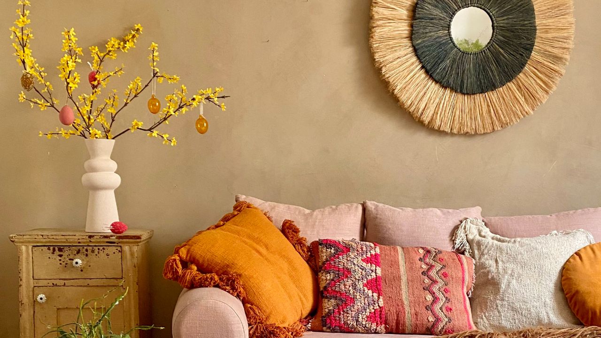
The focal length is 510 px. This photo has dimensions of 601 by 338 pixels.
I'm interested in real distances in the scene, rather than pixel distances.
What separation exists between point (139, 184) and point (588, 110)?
2252 mm

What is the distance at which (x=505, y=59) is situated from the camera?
8.09ft

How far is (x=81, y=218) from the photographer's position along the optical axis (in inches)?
101

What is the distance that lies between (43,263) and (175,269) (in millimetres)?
820

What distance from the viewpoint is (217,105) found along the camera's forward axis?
2.55 metres

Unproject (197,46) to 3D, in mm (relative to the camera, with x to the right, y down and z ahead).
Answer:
(-508, -609, 2545)

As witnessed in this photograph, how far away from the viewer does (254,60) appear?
100 inches

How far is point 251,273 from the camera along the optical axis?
176 cm

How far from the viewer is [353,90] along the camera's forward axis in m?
2.55

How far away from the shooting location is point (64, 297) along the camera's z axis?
218 cm

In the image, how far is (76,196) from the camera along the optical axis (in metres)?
2.56

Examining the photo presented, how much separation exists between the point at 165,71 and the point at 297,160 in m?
0.79

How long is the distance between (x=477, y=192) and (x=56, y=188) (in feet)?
6.88

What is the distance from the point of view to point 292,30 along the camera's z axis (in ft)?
8.34

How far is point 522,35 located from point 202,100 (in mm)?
1548

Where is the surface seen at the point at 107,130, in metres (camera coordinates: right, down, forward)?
(-0.87, -0.17, 2.31)

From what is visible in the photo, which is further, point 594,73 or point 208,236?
point 594,73

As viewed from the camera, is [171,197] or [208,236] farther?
[171,197]

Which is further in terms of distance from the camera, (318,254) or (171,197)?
(171,197)

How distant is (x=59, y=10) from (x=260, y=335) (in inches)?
75.0

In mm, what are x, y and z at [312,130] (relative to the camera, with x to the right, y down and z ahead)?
(62, -191, 2562)
